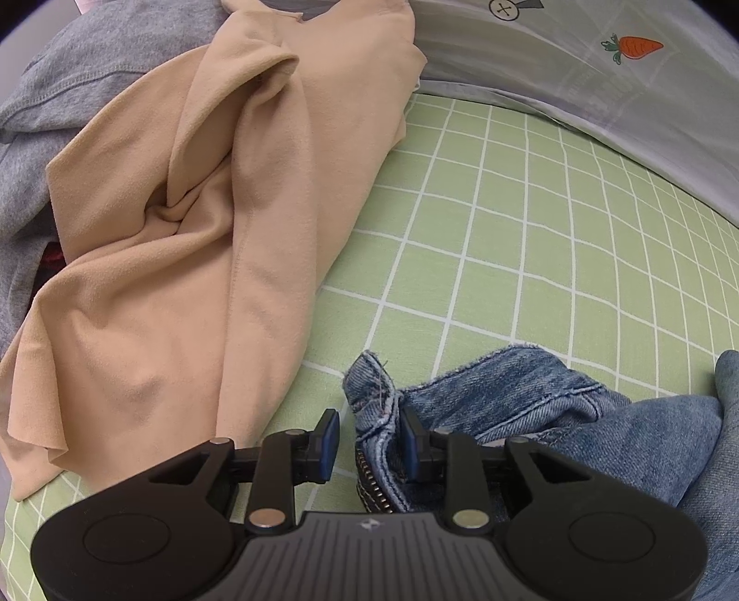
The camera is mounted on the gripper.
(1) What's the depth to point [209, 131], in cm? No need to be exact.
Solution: 13 centimetres
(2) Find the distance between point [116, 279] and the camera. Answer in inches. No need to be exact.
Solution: 5 inches
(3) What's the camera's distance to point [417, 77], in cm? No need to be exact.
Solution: 22 centimetres
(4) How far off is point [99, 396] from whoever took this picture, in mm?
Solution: 142 millimetres
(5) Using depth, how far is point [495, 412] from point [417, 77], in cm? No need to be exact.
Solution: 25 centimetres
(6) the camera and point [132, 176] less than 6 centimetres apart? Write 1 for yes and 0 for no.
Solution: 0
